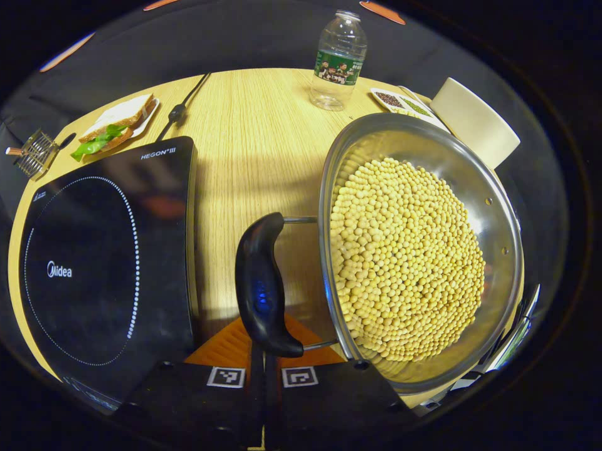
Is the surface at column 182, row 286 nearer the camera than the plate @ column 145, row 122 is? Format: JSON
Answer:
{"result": true}
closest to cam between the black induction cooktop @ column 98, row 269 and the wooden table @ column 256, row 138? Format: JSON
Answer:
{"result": "black induction cooktop"}
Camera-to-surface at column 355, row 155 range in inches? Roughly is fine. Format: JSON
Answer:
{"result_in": 6}
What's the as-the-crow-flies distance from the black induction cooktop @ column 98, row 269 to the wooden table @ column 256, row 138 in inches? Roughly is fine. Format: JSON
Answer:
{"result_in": 8}
